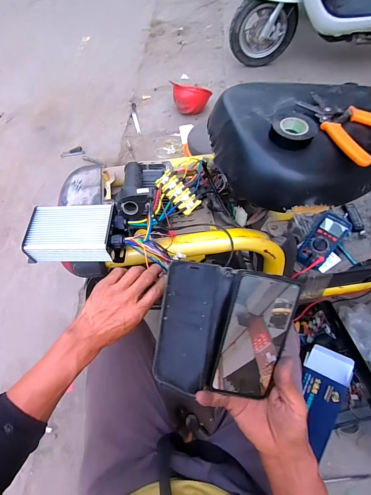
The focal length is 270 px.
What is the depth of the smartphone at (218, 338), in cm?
33.4
